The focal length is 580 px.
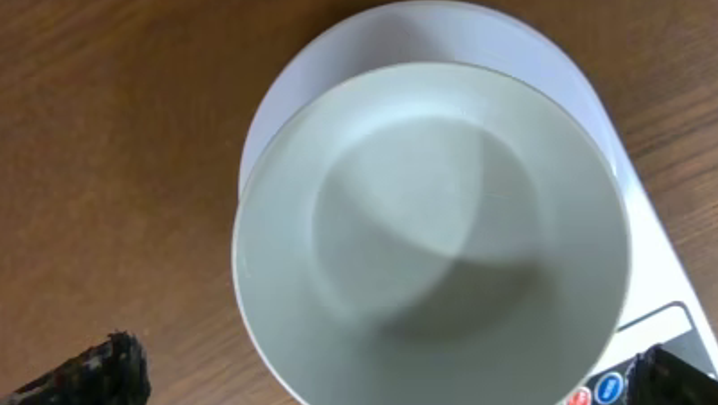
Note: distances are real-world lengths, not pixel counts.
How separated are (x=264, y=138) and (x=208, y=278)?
0.088 meters

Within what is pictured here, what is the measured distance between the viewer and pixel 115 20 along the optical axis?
0.260 meters

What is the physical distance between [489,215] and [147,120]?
15.8 cm

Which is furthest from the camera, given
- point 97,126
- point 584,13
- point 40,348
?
point 40,348

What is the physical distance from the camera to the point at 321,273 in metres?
0.223

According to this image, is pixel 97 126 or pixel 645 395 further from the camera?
pixel 97 126

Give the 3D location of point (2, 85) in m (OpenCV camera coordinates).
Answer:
(-0.161, -0.054, 0.271)

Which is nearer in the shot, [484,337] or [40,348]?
[484,337]

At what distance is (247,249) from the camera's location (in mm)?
186

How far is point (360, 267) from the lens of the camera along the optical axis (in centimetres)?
22.3

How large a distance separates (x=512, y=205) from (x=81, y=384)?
0.164 m

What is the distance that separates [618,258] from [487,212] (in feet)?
0.183

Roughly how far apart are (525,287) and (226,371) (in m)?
0.150

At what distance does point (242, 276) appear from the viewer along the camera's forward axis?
18.3cm

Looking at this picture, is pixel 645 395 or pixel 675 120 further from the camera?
pixel 675 120

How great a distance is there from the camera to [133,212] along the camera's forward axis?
27.5cm

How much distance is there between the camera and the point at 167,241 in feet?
0.903

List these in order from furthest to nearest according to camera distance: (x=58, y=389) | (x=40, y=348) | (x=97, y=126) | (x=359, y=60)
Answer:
1. (x=40, y=348)
2. (x=97, y=126)
3. (x=359, y=60)
4. (x=58, y=389)

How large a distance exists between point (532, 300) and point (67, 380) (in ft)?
0.549

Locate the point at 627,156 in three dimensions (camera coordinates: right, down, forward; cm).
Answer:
(11.7, -2.0, 24.4)

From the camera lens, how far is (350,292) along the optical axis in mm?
225

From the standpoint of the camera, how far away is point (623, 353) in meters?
0.239

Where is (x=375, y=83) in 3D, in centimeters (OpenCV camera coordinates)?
(0.5, -3.6, 17.4)
